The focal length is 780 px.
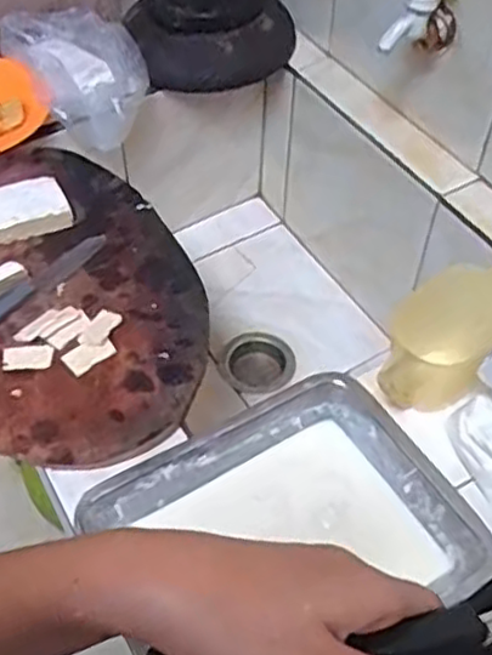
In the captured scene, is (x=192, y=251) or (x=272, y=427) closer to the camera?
(x=272, y=427)

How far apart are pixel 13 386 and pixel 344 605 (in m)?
0.513

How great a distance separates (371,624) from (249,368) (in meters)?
0.847

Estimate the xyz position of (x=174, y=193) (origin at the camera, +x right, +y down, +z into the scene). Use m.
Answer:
(-0.113, -0.210, 1.219)

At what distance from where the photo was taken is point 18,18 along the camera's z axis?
106.8 cm

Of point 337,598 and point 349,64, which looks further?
point 349,64

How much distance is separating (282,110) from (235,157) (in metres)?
0.104

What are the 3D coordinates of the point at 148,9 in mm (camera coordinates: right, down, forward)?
(-130, -425, 1040)

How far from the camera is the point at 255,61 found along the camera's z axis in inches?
40.06

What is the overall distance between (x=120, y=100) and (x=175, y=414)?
464mm

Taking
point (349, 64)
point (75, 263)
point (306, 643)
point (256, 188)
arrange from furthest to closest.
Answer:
point (256, 188) > point (349, 64) > point (75, 263) > point (306, 643)

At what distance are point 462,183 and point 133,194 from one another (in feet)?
1.246

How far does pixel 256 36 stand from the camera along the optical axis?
1031 mm

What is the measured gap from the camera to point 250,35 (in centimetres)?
102.7

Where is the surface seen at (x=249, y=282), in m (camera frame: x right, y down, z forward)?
(0.004, -0.069, 1.184)

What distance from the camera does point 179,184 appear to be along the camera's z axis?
3.971ft

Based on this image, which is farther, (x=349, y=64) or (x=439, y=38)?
(x=349, y=64)

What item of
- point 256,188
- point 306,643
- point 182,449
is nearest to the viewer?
point 306,643

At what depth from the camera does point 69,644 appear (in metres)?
0.289

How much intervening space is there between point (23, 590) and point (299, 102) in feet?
3.133

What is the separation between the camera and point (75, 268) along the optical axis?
803mm

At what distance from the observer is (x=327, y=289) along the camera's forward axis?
3.893ft

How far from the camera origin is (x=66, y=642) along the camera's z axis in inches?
11.27
